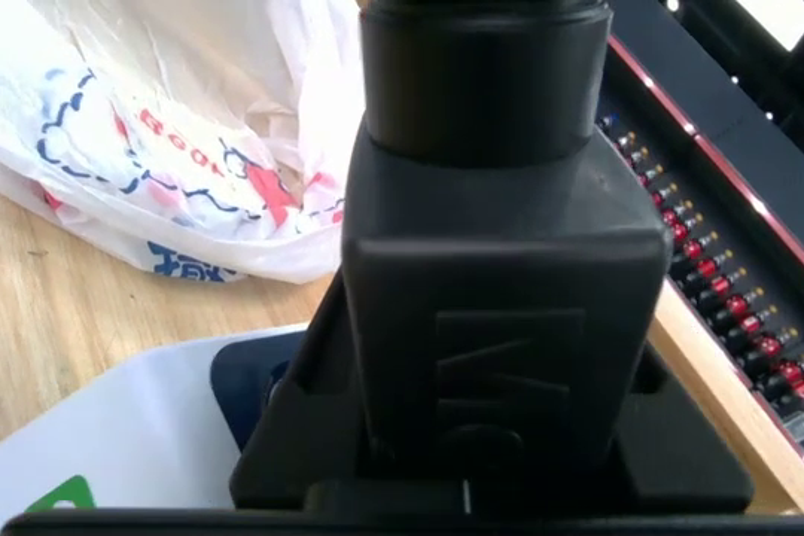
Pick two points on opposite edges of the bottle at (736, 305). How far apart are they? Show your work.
Real span ≈ 21.1 cm
Opposite edges: (714, 328), (753, 289)
Span in the image = √((753 − 714)² + (328 − 289)²) = 55 px
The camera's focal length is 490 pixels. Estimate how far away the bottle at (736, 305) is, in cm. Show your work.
Distance from the camera = focal length × real span ÷ span in the image = 490 × 21.1 ÷ 55 = 188.0 cm
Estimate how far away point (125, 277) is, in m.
0.180
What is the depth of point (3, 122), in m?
0.146
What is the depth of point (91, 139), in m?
0.162
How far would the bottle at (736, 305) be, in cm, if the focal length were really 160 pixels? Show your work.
Distance from the camera = focal length × real span ÷ span in the image = 160 × 21.1 ÷ 55 = 61.4 cm
